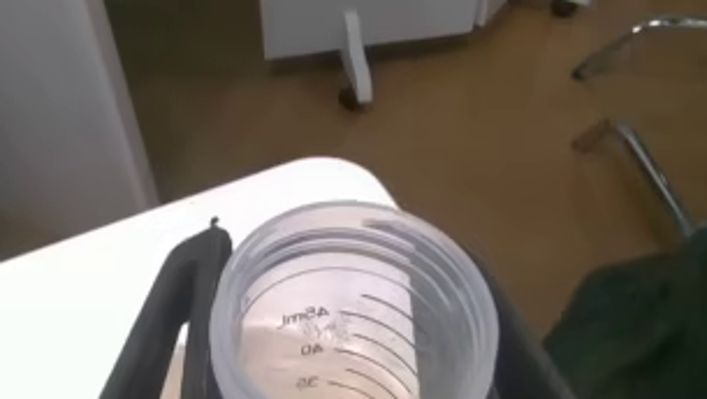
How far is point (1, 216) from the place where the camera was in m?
1.067

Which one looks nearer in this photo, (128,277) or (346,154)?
(128,277)

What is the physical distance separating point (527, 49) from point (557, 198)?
36.7cm

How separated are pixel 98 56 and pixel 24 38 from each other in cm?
8.5

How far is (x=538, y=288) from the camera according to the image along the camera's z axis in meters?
1.131

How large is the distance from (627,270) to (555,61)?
23.67 inches

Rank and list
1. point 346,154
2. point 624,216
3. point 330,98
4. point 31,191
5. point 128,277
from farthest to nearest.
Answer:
1. point 330,98
2. point 346,154
3. point 624,216
4. point 31,191
5. point 128,277

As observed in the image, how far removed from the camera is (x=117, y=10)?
1604 mm

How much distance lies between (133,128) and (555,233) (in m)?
0.651

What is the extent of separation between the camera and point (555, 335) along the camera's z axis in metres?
0.951

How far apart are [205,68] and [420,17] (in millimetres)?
414

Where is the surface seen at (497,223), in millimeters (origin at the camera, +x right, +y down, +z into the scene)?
(219, 41, 1210)

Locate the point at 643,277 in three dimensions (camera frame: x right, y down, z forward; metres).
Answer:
(0.345, 0.096, 0.949)

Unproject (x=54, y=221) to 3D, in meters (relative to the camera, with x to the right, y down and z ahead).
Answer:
(-0.449, 0.031, 1.089)

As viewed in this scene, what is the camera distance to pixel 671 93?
1.401m

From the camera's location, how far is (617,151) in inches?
51.76

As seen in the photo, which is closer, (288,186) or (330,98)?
(288,186)

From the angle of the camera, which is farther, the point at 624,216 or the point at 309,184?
the point at 624,216

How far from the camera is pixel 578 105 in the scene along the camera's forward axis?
1.390 m

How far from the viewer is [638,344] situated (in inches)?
35.05

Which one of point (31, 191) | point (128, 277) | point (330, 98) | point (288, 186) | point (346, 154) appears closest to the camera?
point (128, 277)

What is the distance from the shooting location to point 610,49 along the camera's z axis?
4.678ft
